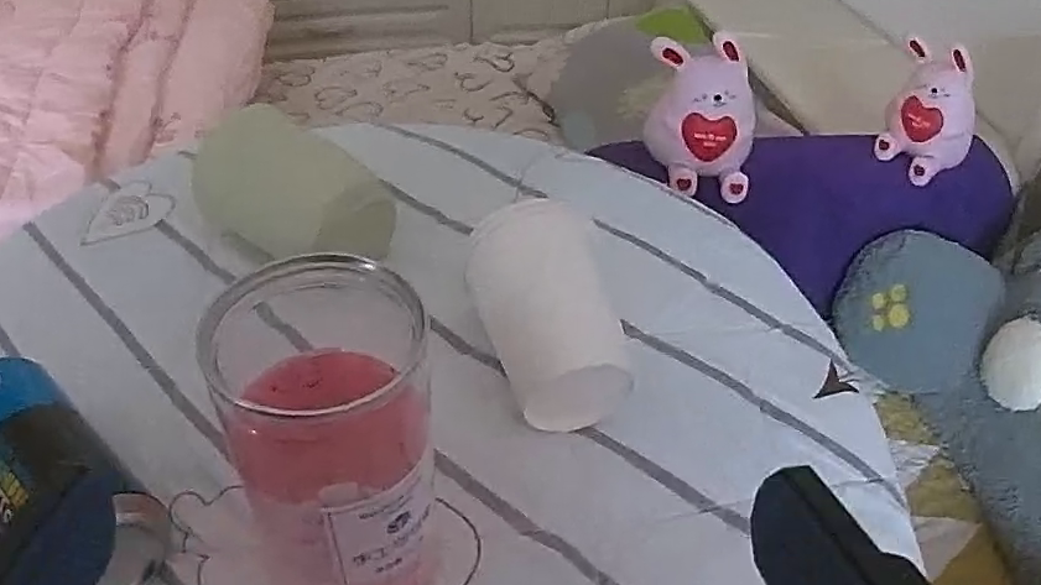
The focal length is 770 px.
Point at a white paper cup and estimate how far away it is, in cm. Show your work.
Location: (550, 319)
Edge pixels: (512, 203), (582, 430)
Size in pixels = sqrt((582 - 512)^2 + (430 - 203)^2) = 238 px
Physical size ≈ 11.2 cm
Depth = focal length * physical size / size in pixels = 770 * 11.2 / 238 = 36.2 cm
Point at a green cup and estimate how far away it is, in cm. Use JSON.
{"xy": [296, 196], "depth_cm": 40.7}
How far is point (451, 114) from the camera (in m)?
1.456
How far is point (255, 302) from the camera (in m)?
0.237
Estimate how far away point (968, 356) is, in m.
0.646
